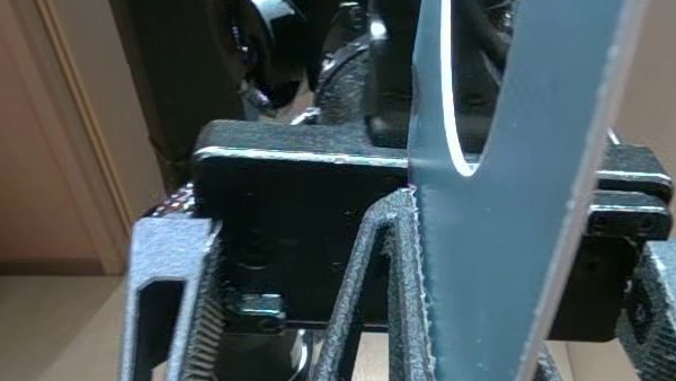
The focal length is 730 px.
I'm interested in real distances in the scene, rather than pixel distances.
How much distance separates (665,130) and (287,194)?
653 millimetres

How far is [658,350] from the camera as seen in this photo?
14.1 cm

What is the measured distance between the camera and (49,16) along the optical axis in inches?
48.00

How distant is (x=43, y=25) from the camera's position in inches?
48.32

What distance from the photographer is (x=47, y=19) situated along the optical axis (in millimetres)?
1231

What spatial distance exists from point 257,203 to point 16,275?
62.33 inches

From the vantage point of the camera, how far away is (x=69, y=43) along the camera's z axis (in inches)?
48.67

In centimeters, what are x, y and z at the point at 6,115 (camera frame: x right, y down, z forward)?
(-57.7, -12.8, 128.2)

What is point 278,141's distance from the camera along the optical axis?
6.29 inches

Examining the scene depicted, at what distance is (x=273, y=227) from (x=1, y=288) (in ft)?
5.188

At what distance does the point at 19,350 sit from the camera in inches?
54.57

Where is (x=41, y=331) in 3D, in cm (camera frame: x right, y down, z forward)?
(-58.7, 28.0, 141.9)

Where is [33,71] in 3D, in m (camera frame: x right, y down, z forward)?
(-0.503, -0.194, 1.225)

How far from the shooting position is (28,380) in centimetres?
130.9

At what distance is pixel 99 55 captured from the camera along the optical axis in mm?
1315
